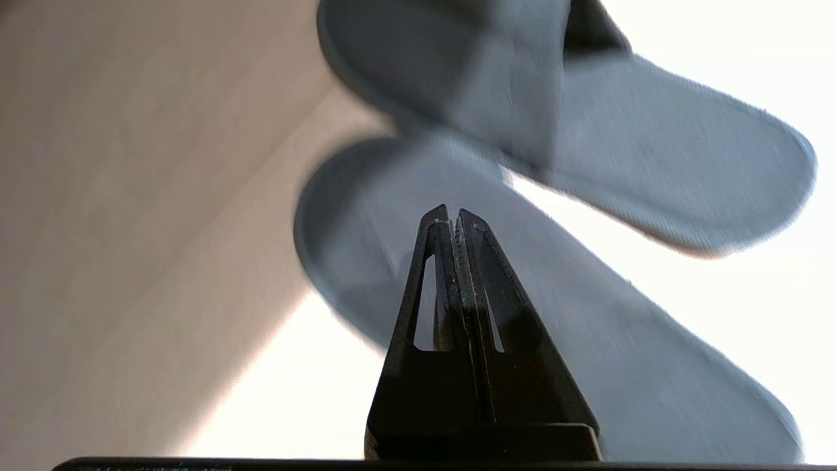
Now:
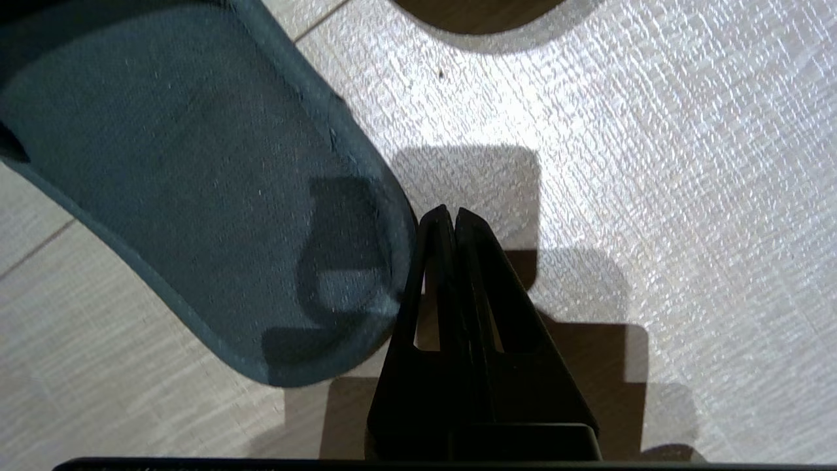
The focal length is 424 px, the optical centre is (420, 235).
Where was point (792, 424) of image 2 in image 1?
out of view
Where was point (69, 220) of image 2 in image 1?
hidden
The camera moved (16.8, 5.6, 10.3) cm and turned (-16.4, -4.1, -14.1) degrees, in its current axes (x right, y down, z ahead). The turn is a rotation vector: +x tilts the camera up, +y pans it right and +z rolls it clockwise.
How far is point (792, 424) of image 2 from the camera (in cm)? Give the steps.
Match in image 1: out of view, so can't triangulate
Depth by eye ≈ 11.8 cm
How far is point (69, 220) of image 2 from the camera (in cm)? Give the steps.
Match in image 1: hidden, so can't triangulate
Depth by eye ≈ 12.6 cm
